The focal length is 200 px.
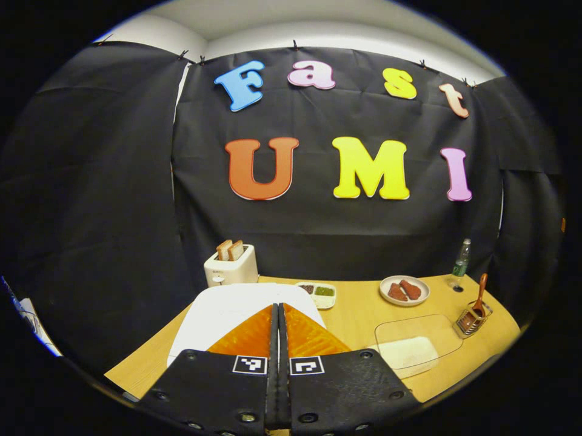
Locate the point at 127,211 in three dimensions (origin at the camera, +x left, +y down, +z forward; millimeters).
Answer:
(644, -32, 556)

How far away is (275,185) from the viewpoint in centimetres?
79.2

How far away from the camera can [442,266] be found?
2.505ft

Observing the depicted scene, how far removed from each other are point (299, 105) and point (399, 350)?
1.04m

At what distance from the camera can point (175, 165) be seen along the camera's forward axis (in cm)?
76.9

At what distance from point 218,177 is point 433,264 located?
1151 millimetres

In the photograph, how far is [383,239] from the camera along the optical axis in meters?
0.78

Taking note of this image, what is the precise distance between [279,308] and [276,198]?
687 millimetres

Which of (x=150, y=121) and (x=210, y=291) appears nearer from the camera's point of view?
(x=210, y=291)

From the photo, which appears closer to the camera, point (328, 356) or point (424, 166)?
point (328, 356)

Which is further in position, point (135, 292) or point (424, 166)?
point (424, 166)

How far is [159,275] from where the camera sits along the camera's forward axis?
68.5cm

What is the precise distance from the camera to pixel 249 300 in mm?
352

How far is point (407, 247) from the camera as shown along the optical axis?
0.77 metres

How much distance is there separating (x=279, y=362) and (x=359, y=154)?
0.84m

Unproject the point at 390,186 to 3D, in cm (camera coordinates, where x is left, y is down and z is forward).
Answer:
(-43.5, -15.5, 75.4)

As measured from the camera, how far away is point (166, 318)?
678 millimetres
